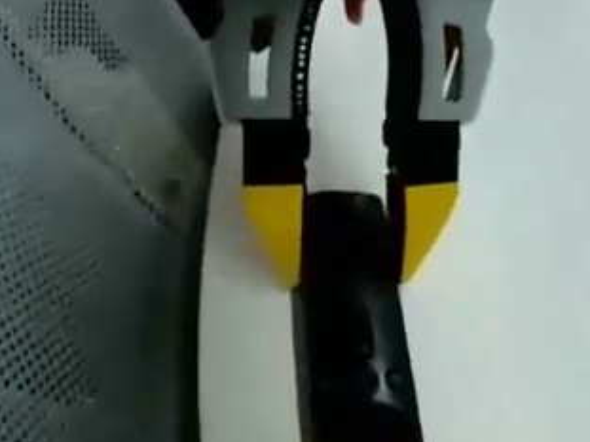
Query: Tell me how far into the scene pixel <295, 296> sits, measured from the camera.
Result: Approximately 18.4cm.
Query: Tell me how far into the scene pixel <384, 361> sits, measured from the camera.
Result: Approximately 15.3cm.
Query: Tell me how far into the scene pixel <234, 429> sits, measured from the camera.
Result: Approximately 15.2cm.
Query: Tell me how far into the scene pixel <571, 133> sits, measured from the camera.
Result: Approximately 25.0cm.
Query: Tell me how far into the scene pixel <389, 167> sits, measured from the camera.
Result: Approximately 16.2cm.
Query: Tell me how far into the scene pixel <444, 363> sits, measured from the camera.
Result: Approximately 16.3cm.
